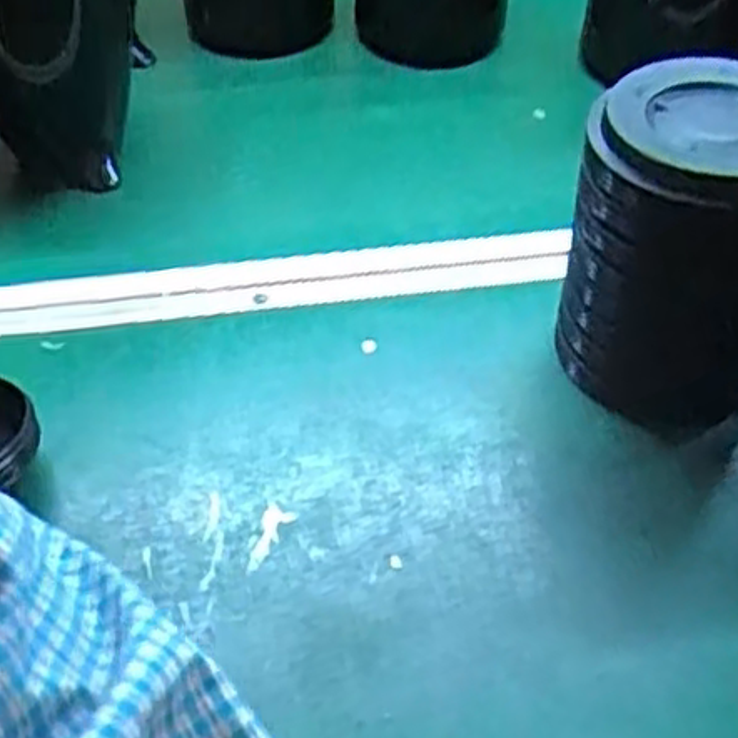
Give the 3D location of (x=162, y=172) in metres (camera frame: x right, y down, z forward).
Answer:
(-0.156, -0.148, 0.782)

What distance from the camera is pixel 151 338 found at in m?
0.64

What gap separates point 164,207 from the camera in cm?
78.0

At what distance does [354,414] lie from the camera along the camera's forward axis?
60.4cm

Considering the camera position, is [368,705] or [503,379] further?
[503,379]

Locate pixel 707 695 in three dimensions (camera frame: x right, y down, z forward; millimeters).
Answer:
(158, 152, 489)

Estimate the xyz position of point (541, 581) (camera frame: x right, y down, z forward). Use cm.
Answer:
(8.7, 10.8, 52.7)

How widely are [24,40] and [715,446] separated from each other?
1.813 feet

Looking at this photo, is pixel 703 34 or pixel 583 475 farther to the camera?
pixel 703 34

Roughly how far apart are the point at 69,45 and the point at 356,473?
422 millimetres

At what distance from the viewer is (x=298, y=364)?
0.63 m

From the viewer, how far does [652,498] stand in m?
0.57

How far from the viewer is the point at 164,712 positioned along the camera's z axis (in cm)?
22.3

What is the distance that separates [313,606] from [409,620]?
48 mm

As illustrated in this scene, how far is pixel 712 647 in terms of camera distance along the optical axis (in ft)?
1.67

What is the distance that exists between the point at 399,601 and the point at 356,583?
0.078 ft

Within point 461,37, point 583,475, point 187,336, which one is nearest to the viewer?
point 583,475

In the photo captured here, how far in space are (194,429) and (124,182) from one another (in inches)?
9.69

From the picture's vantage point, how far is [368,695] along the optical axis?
48.1cm

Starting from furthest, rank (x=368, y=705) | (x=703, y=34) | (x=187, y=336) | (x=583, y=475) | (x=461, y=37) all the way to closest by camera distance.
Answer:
(x=461, y=37) > (x=703, y=34) > (x=187, y=336) > (x=583, y=475) > (x=368, y=705)

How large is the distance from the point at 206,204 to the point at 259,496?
1.047ft

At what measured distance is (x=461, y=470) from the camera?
0.57 meters
